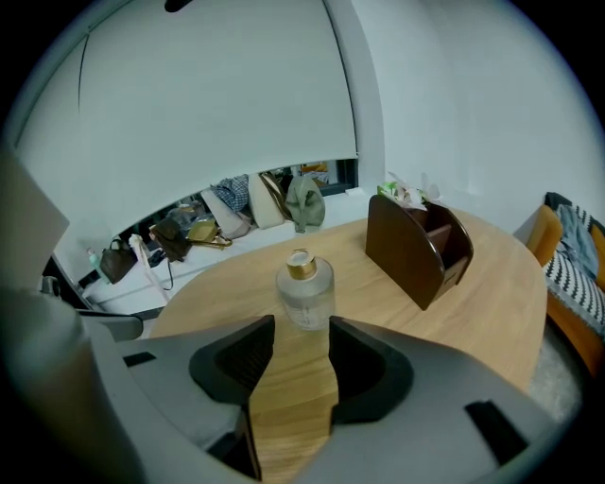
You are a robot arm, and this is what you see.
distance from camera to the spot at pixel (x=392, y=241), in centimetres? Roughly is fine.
That's 19 cm.
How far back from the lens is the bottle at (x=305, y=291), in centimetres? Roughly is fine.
Maybe 13 cm.
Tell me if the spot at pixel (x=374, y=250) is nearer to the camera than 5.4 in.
no
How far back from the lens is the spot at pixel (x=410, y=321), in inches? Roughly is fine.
I'd say 6 in.
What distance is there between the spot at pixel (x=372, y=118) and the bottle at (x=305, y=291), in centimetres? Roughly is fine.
Roughly 91 cm.
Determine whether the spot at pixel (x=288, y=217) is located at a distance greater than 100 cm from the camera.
no
